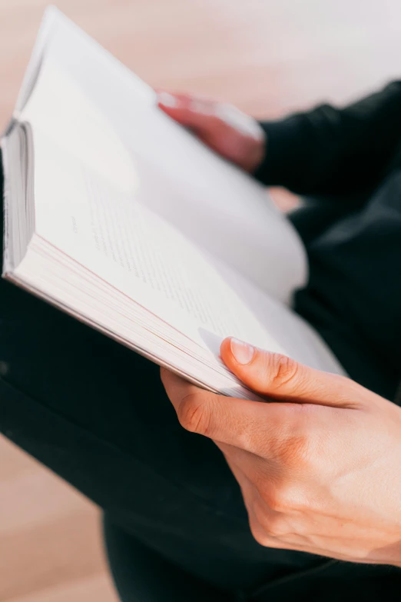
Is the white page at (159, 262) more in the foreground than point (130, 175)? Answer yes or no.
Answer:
yes
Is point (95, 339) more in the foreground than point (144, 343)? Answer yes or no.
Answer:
no
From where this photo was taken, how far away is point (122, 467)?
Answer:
Point (122, 467) sits about 44.6 centimeters away.
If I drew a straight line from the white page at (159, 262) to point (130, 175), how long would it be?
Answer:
About 12.9 centimeters, straight-line.
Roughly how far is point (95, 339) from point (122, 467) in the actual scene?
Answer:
It comes to 7.2 centimeters.
